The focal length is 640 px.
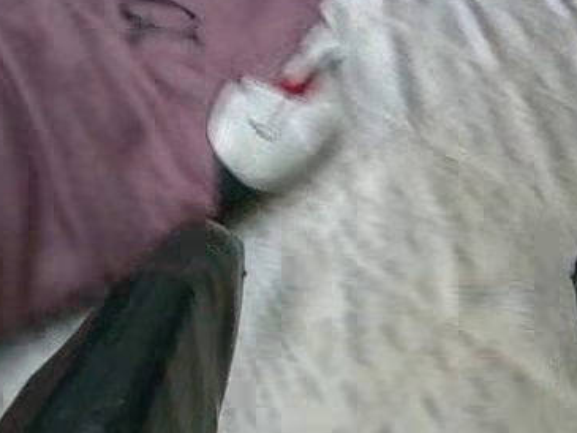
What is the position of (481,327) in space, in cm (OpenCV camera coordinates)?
(8.0, 4.6, 26.1)

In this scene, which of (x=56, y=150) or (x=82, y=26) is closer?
(x=56, y=150)

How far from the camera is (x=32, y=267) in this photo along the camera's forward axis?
0.782 feet

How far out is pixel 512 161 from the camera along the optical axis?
0.35 metres

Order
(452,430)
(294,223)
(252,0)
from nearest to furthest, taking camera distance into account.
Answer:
(452,430) < (294,223) < (252,0)

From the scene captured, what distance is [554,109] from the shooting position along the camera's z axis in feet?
1.27

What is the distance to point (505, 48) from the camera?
44.3 cm

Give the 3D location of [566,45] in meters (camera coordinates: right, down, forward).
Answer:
(0.202, -0.125, 0.452)

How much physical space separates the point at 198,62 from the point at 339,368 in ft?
0.60

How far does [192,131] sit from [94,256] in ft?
0.23

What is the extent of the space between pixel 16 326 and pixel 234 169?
10.6cm

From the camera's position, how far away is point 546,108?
0.39 meters

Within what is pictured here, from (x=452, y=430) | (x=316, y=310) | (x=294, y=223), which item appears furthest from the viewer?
(x=294, y=223)

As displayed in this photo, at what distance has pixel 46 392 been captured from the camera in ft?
0.21

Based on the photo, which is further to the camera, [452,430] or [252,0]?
[252,0]

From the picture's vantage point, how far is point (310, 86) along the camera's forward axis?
0.34m

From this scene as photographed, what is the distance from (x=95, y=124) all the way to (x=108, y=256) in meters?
0.05

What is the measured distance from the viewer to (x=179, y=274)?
7.9 cm

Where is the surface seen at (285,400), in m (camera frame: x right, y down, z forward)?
(-0.001, 0.067, 0.234)

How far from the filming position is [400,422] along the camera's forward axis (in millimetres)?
229

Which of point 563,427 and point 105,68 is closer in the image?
point 563,427

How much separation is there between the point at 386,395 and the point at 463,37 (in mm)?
303
